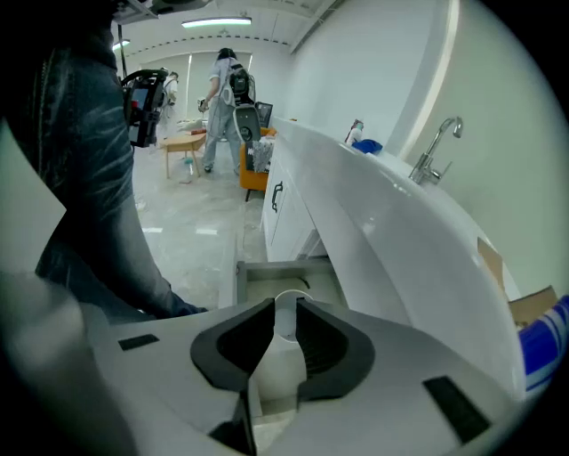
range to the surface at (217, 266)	794 millimeters
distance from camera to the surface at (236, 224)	1062 millimeters
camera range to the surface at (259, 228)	1093 millimeters
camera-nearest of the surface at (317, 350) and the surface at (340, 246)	The surface at (317, 350)
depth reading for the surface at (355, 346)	47 millimeters
